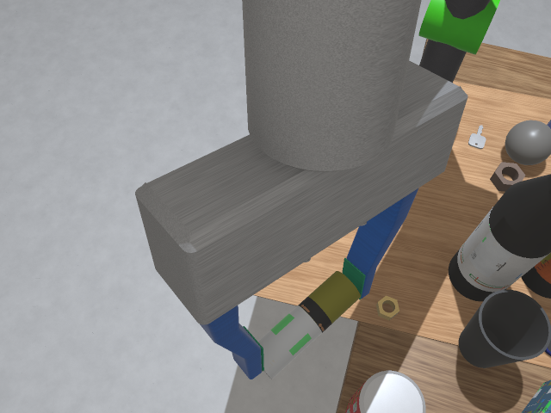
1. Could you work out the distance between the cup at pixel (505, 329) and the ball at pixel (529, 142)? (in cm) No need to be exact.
28 cm.
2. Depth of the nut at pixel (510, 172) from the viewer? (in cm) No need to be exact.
76 cm.
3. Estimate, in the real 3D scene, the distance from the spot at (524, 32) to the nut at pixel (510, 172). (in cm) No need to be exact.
176 cm.
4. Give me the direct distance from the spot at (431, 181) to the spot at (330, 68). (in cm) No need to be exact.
66 cm.
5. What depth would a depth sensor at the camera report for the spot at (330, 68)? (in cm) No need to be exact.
15 cm.
